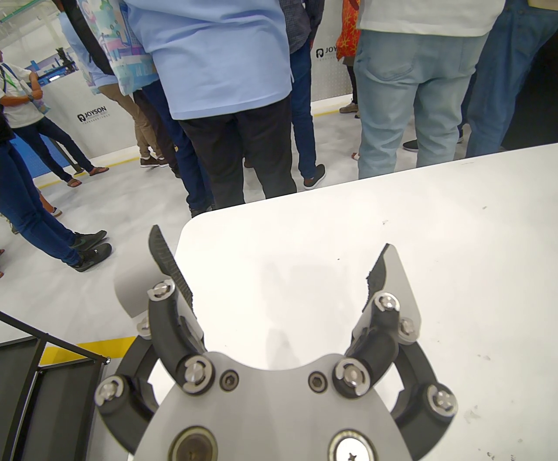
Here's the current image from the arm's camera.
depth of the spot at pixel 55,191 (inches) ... 98.1
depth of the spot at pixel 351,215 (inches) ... 15.2
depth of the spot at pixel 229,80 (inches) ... 21.5
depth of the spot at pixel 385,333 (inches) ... 2.8
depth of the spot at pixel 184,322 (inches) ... 3.3
